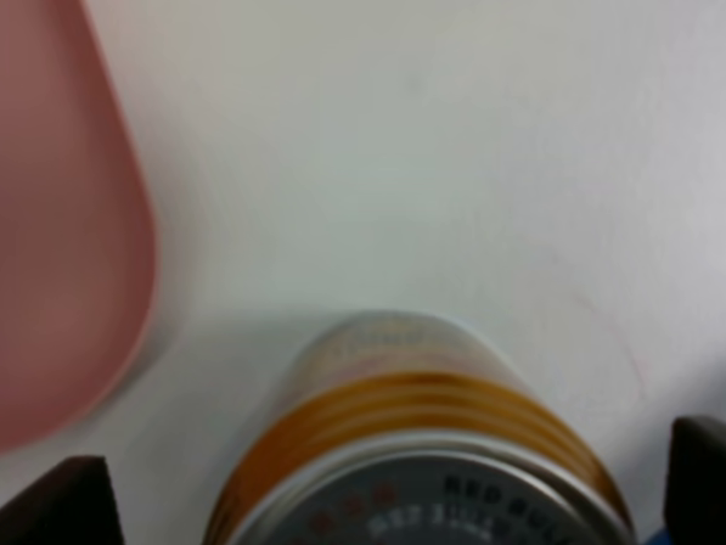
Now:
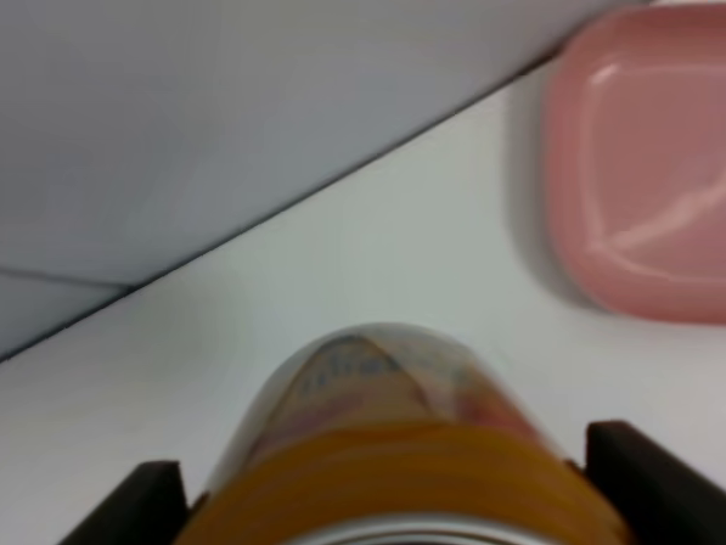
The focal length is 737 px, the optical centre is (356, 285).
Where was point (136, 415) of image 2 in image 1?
out of view
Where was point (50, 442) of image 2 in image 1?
out of view
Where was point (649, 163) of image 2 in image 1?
out of view
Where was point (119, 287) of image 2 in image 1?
out of view
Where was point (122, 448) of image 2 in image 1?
out of view
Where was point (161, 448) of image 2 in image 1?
out of view
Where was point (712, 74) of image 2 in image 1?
out of view
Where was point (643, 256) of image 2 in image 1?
out of view
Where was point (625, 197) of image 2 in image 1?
out of view
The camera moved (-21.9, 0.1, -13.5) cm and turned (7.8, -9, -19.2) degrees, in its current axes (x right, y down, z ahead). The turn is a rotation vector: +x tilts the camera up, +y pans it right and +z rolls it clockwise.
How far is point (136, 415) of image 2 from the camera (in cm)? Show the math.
Same point in image 1: out of view, so can't triangulate
Depth by eye ≈ 31.5 cm
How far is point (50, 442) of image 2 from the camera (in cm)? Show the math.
Same point in image 1: out of view, so can't triangulate
Depth by eye ≈ 31.9 cm
